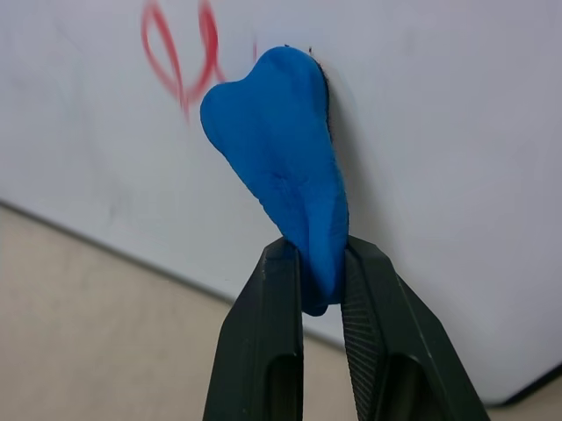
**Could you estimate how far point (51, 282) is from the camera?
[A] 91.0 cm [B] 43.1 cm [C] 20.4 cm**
C

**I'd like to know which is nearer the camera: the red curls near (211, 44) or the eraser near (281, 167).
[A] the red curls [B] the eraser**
B

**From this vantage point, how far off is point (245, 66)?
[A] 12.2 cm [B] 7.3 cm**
A

